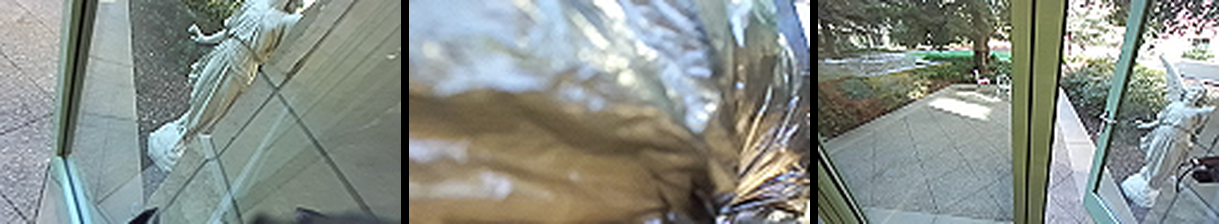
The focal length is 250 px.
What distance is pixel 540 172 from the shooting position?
0.239ft

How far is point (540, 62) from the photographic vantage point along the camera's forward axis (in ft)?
0.229

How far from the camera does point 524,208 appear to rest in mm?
71

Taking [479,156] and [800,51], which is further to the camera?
[800,51]

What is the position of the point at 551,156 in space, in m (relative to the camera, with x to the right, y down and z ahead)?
(-0.017, 0.013, 0.074)

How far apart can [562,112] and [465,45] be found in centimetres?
3.1

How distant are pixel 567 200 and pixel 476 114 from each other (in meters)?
0.037

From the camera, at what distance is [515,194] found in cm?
7.0

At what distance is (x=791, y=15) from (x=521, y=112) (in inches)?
28.99

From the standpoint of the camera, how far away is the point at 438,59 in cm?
6.3

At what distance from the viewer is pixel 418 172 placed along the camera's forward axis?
0.203 feet

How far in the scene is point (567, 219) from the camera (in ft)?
0.252

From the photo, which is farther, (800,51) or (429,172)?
(800,51)

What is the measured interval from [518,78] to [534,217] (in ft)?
0.132

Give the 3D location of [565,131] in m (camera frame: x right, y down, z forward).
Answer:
(-0.013, 0.006, 0.075)

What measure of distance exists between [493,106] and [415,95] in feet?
0.059

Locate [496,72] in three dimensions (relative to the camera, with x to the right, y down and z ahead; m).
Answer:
(-0.031, -0.010, 0.066)

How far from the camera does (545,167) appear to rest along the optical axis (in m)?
0.073

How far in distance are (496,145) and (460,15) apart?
0.036 metres

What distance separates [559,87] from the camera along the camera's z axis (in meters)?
0.072

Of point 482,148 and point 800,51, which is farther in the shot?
point 800,51
